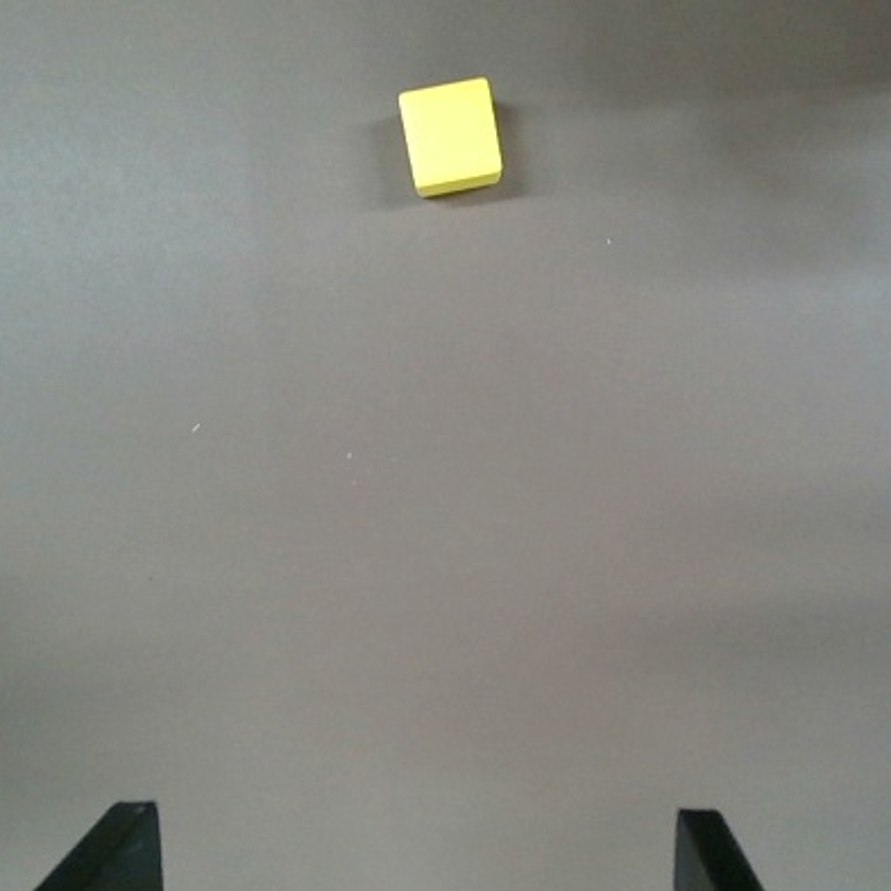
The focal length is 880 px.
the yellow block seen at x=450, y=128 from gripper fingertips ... 41.3 cm
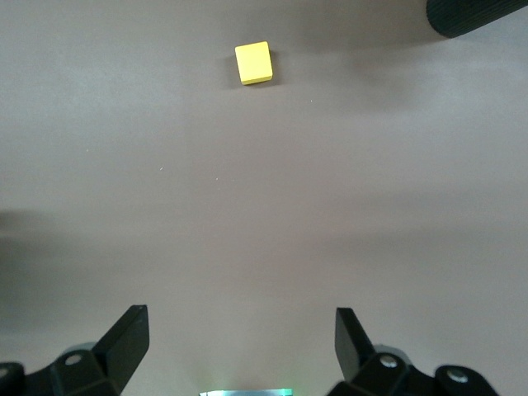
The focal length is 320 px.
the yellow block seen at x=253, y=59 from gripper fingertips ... 41.3 cm
